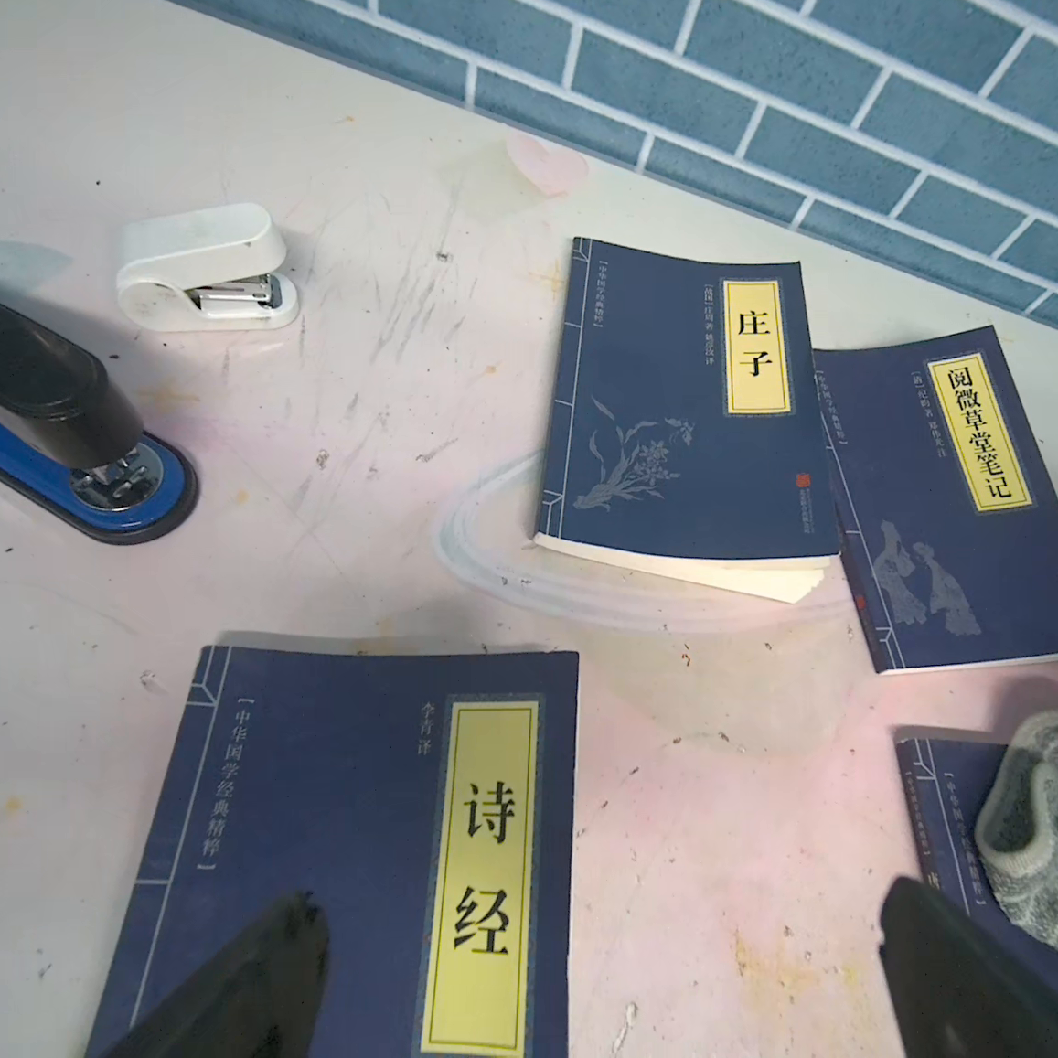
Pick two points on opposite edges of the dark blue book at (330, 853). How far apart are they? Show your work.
Physical size ≈ 12.6 cm
Edge pixels: (144, 850), (570, 858)
Size in pixels = √((570 − 144)² + (858 − 850)²) = 426 px
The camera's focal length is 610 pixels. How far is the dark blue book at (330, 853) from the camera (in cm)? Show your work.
Depth = focal length × physical size ÷ size in pixels = 610 × 12.6 ÷ 426 = 18.0 cm
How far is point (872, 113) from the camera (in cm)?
39.1
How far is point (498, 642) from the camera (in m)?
0.25
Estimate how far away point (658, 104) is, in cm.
39.9
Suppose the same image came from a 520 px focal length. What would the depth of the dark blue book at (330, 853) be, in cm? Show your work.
Depth = focal length × physical size ÷ size in pixels = 520 × 12.6 ÷ 426 = 15.4 cm
